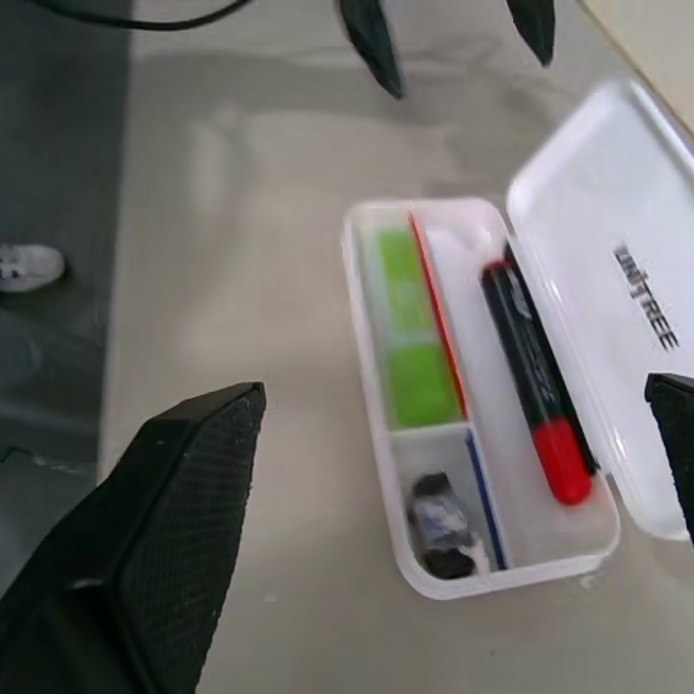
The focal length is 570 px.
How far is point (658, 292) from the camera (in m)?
0.237
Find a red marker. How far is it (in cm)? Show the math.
Location: (535, 379)
Opposite edges: (517, 389), (551, 377)
Size in pixels = √((551 − 517)² + (389 − 377)²) = 36 px
Real size ≈ 1.6 cm
Depth = focal length × real size ÷ size in pixels = 570 × 1.6 ÷ 36 = 25.3 cm
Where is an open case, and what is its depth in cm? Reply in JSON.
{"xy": [667, 320], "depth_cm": 23.2}
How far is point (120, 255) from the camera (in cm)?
29.0
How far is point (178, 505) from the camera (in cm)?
6.6
